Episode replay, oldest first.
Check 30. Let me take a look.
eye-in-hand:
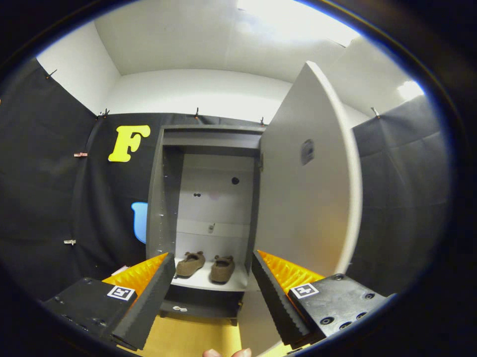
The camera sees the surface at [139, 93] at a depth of 100.6 cm.
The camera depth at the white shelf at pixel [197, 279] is 41.1 cm.
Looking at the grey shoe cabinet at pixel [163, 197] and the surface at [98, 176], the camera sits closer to the grey shoe cabinet at pixel [163, 197].
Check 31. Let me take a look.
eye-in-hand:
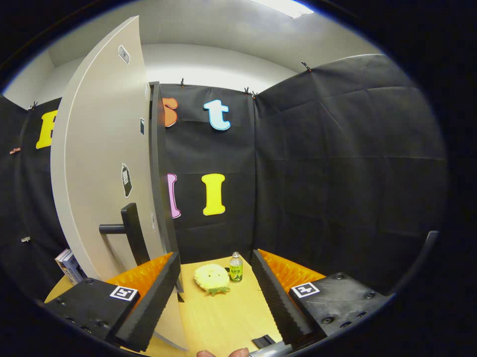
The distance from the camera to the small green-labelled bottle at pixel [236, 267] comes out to 55.7 cm.
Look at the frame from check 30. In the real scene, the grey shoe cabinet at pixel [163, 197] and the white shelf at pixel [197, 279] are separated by 34.2 cm, point to point.
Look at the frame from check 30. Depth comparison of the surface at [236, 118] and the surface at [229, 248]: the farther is the surface at [236, 118].
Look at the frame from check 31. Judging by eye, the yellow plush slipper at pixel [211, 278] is 52.8 cm from the camera.
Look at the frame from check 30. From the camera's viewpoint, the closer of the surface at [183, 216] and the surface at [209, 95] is the surface at [183, 216].
